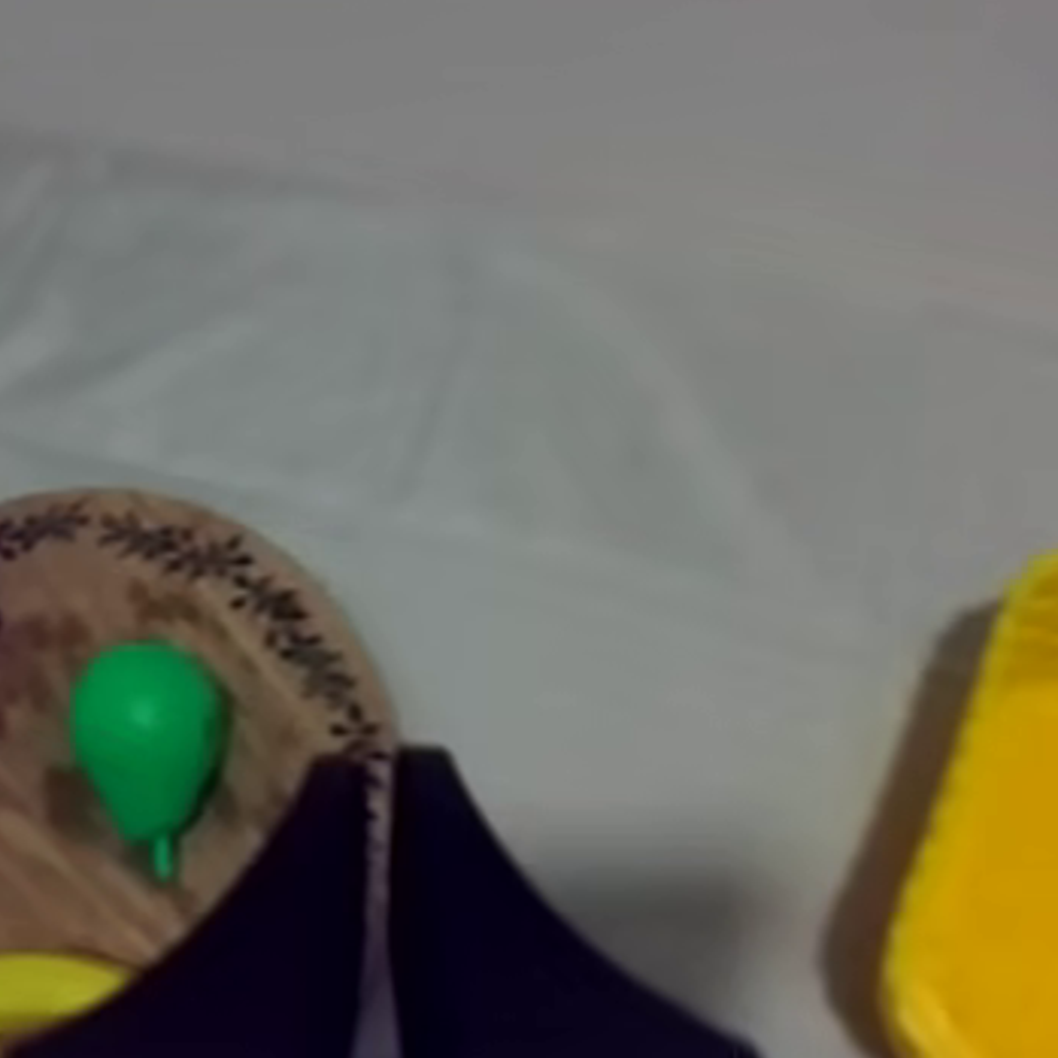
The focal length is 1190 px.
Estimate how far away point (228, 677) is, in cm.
48.4
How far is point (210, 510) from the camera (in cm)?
51.5
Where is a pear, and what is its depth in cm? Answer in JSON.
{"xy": [153, 735], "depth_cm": 42.6}
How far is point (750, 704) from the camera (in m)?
0.47
